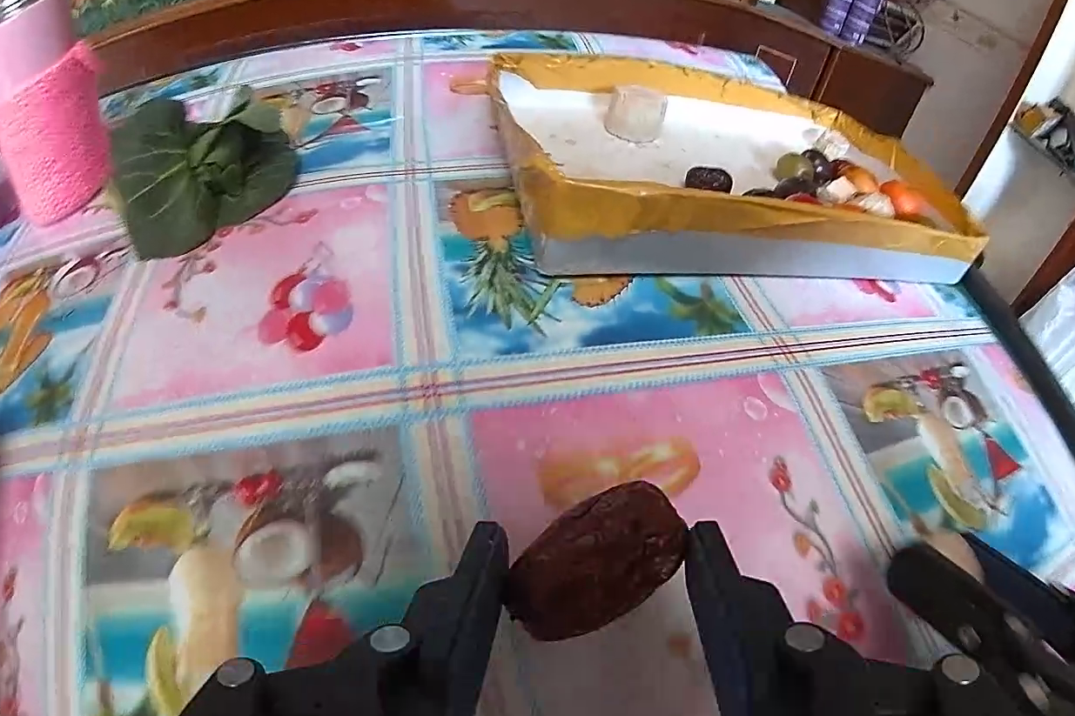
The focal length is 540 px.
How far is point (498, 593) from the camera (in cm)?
10.5
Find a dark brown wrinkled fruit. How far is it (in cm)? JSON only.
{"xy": [594, 559], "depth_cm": 10.9}
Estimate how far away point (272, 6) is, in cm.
68.7
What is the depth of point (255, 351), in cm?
17.0
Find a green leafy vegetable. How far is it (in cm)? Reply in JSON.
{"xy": [194, 170], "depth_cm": 18.9}
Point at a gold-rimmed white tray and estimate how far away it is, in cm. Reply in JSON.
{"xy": [738, 217], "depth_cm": 20.6}
